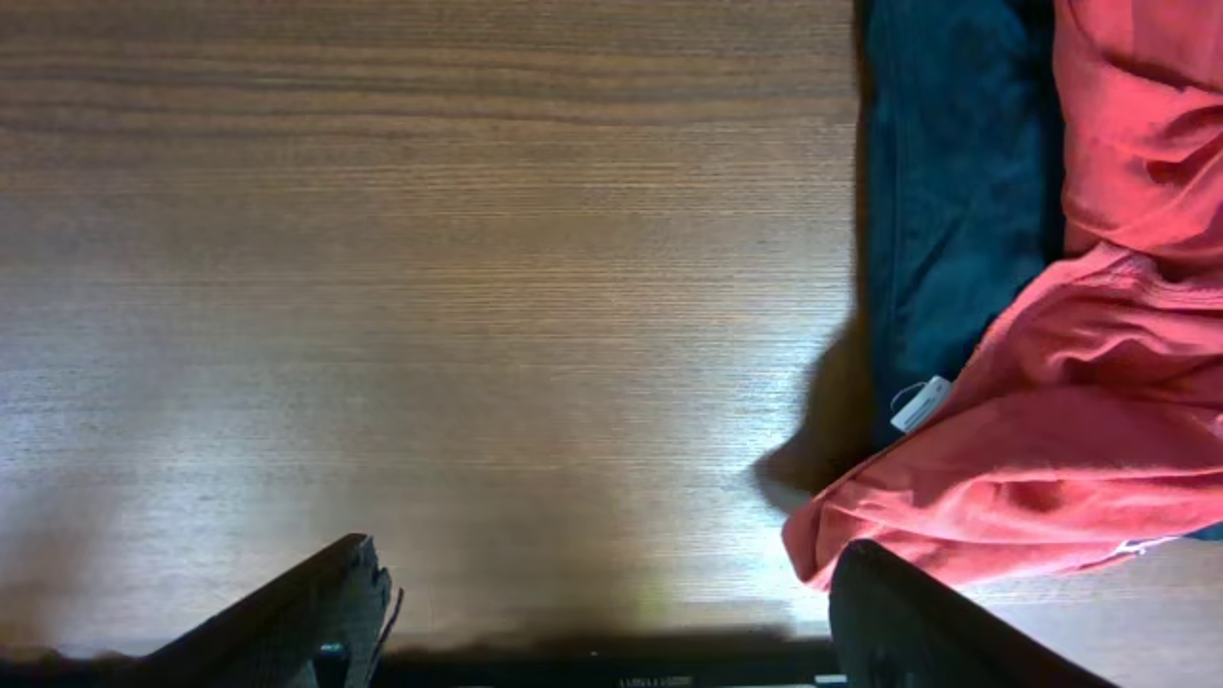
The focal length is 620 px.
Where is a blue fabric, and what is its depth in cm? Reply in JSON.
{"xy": [965, 222], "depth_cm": 26.6}
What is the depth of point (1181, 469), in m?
0.249
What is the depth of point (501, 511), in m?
0.354
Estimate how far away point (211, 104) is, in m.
0.272
